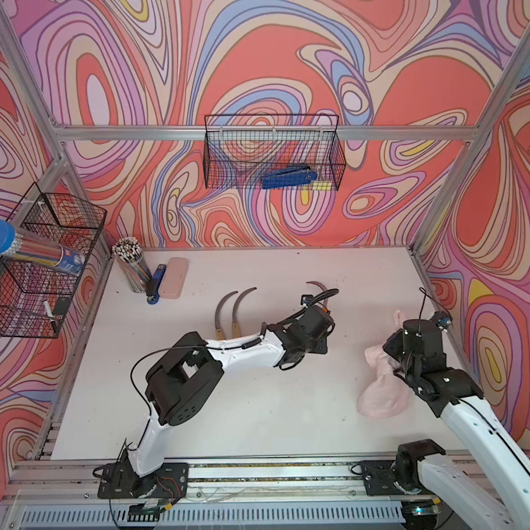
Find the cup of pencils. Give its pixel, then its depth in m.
(128, 251), 0.966 m
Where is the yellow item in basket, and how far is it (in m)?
(318, 185), 0.860 m
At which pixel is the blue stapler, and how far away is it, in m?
(152, 284), 1.075 m
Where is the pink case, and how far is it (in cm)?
(172, 285), 108.7 cm
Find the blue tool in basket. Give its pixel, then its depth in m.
(304, 174), 0.875 m
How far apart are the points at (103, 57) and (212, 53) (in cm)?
26.5
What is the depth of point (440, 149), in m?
0.974
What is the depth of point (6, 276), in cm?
70.6
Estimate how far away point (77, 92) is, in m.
0.847
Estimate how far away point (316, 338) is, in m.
0.729
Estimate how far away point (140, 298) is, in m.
1.084
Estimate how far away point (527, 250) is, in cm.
76.3
